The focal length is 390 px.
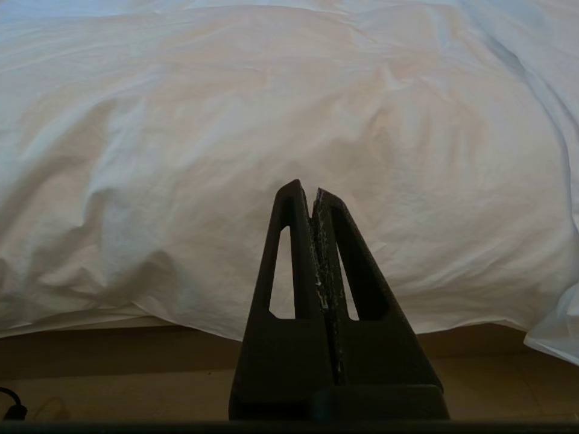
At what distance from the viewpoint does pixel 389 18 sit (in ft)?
2.021

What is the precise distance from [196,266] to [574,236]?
1.221ft

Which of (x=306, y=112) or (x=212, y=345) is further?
(x=212, y=345)

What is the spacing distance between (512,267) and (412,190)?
5.15 inches

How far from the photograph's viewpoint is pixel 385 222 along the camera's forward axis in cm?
39.8

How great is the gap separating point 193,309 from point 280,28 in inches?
15.75

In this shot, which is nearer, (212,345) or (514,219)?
(514,219)

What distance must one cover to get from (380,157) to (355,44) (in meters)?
0.228

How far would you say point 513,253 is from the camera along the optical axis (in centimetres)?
39.6

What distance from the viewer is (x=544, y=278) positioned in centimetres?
40.1

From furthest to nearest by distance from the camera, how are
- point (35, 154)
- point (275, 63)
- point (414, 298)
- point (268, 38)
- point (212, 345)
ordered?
1. point (212, 345)
2. point (268, 38)
3. point (275, 63)
4. point (414, 298)
5. point (35, 154)

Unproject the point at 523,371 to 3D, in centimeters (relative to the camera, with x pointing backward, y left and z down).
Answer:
(-78.2, -46.8, 30.8)

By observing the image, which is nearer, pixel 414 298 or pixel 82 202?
pixel 82 202

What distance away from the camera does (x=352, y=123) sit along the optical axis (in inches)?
15.32

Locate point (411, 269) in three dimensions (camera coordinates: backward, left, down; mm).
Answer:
(-404, -125, 54)

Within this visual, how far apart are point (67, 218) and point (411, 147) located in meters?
0.349

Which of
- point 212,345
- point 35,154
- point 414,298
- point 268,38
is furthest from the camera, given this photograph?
point 212,345

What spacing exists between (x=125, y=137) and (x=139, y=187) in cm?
5.4

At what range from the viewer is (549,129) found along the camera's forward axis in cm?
40.4

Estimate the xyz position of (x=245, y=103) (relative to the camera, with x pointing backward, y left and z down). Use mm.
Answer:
(-398, 44, -115)

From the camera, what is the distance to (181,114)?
1.264ft

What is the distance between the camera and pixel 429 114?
407 mm

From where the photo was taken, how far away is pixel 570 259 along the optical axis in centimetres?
39.0
